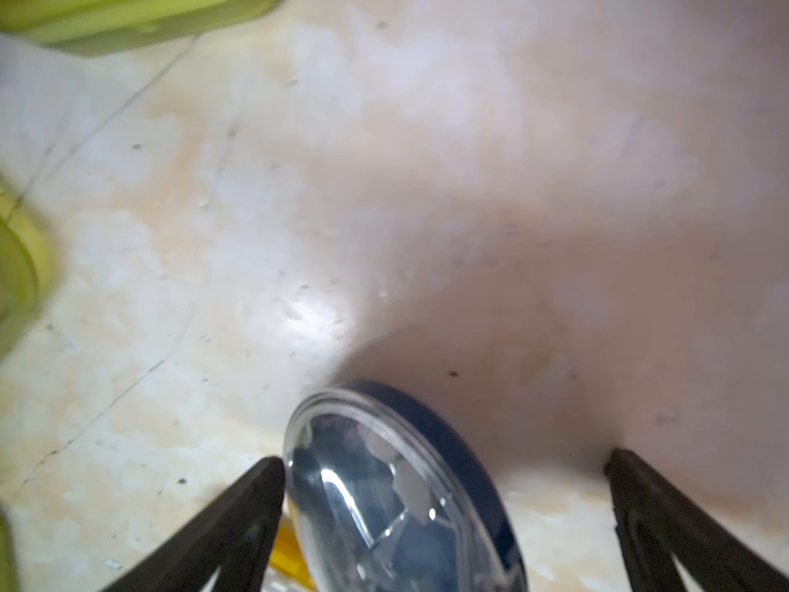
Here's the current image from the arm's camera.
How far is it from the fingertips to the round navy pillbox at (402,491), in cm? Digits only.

1.5

